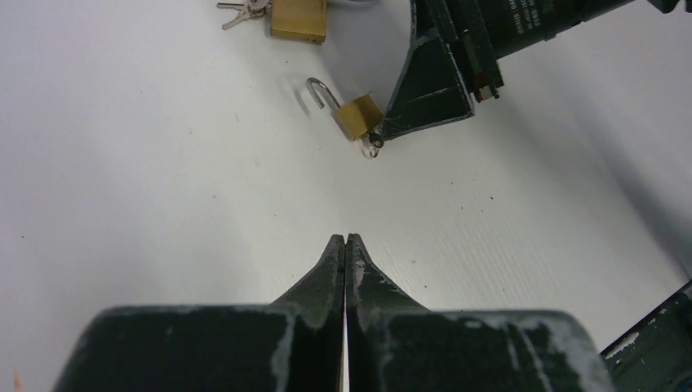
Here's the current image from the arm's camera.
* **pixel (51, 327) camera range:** 23.2 cm
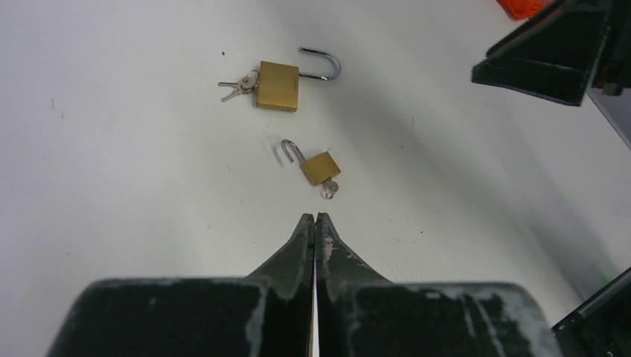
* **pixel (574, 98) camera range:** 22.2 cm
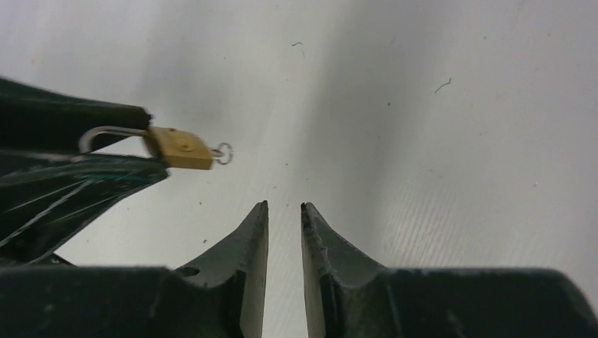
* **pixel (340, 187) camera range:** 30.0 cm
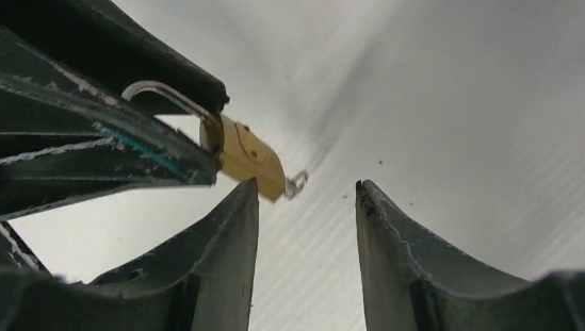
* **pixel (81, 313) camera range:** 4.2 cm
